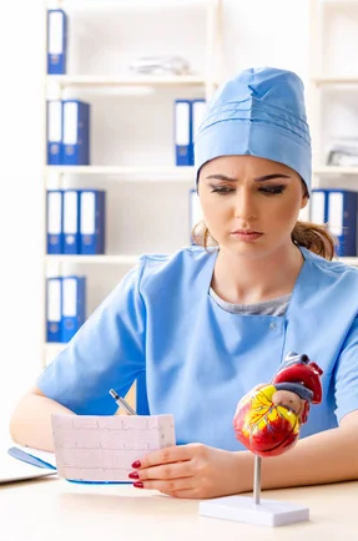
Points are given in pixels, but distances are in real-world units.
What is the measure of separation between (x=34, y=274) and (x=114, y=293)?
2.97 m

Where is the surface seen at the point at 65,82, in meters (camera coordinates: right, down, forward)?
(-0.47, -0.78, 4.54)

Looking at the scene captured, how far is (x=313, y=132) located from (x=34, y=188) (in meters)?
1.25

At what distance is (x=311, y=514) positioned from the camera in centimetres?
126

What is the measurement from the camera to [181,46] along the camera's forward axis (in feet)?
15.4

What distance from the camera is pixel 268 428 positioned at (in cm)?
122

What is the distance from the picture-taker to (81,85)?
15.2 feet

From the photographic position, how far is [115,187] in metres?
4.72

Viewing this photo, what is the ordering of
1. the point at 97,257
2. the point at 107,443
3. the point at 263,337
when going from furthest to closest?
the point at 97,257, the point at 263,337, the point at 107,443

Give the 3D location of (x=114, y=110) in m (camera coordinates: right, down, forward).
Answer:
(-0.28, -0.69, 4.70)

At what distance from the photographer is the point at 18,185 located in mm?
4794

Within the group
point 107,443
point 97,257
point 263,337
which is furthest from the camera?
point 97,257

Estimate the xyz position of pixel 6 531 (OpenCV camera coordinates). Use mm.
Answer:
(-183, 277, 1148)

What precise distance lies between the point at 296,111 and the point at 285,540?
0.81 m

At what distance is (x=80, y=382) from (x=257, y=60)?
307cm

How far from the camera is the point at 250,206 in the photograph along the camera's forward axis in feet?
5.39

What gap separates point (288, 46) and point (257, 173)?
305cm

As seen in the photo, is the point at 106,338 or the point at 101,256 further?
the point at 101,256

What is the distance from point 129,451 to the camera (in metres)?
1.36

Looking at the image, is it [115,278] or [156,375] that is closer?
[156,375]

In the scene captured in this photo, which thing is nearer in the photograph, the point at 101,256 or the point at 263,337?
the point at 263,337

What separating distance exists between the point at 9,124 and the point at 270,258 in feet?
10.6

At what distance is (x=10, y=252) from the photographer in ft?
15.8
